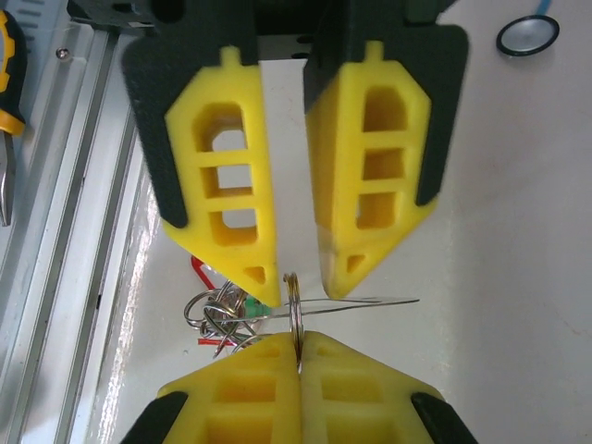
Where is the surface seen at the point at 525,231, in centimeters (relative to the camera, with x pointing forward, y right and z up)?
(29.3, 18.8, -0.8)

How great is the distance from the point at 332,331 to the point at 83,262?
0.605 ft

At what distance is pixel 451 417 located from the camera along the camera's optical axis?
0.186 ft

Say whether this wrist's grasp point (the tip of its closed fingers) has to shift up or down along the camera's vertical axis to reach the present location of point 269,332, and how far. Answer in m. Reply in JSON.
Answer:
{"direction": "down", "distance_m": 0.045}

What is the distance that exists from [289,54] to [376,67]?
4.9 centimetres

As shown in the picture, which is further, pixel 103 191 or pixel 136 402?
pixel 103 191

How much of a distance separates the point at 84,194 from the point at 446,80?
0.27 m

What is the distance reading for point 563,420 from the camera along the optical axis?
0.27 m

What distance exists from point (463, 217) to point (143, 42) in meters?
0.28

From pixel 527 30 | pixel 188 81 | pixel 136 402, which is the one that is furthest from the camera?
pixel 527 30

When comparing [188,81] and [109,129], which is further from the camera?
[109,129]

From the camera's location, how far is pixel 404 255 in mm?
279

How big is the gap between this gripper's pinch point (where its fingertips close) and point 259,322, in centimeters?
17.1

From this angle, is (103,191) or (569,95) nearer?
(103,191)

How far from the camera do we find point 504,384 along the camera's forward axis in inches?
10.56

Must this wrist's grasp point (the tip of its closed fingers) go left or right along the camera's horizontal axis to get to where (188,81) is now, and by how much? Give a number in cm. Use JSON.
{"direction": "left", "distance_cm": 2.2}

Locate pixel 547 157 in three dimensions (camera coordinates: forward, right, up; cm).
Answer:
(30.8, 21.6, 5.5)

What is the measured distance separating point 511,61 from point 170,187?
1.168 feet

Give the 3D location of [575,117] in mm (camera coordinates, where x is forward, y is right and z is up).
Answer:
(318, 249, 92)

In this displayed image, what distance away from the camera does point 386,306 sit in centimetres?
27.0

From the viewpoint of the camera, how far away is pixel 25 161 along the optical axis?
26.3cm

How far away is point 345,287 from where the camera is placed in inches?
3.84

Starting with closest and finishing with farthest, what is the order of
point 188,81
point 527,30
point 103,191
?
point 188,81
point 103,191
point 527,30

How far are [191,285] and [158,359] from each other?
2.14 inches

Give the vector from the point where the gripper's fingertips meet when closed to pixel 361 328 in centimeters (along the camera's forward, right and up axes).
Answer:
(17.2, 4.8, -4.5)

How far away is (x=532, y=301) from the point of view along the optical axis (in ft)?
0.93

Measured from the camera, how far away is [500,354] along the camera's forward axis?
0.893ft
